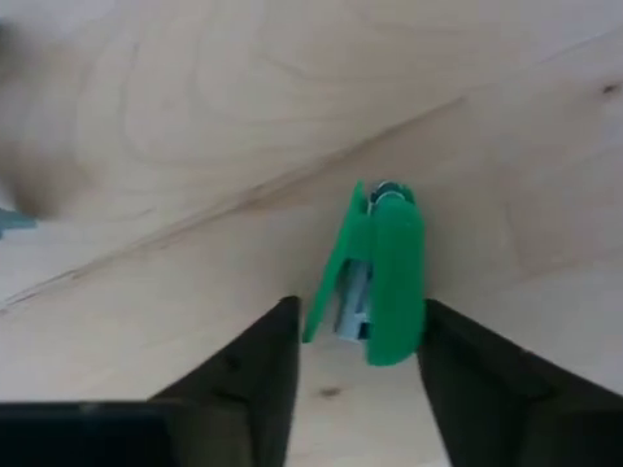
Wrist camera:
**Need depth of the small green stapler remover @ <377, 275> from the camera. Answer in centimetres. Just the number.**
8.4

**I'm wondering how far point <547, 391> is from point <82, 134>. Answer in centimetres. Just the number.**
10.0

**What distance is point <138, 104> from the camera at? Answer in centimetres. Just the number.**
8.8

**Is the distance from the camera to point <547, 391> smaller than the distance from the camera to point <378, 230>? (Y/N)**
Y.

